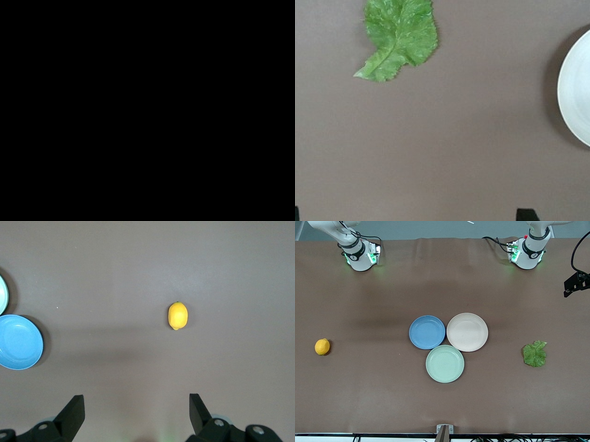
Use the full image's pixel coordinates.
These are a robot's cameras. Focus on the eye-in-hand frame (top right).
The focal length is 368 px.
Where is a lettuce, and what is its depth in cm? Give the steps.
Location: (399, 34)
Opposite edges: (366, 31), (437, 42)
Apparent size = √((437 - 366)² + (42 - 31)²) = 72 px
Physical size ≈ 11.8 cm
Depth = focal length · physical size / apparent size = 368 · 11.8 / 72 = 60.3 cm
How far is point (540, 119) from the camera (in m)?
0.63
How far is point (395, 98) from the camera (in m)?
0.62
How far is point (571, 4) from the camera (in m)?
0.60
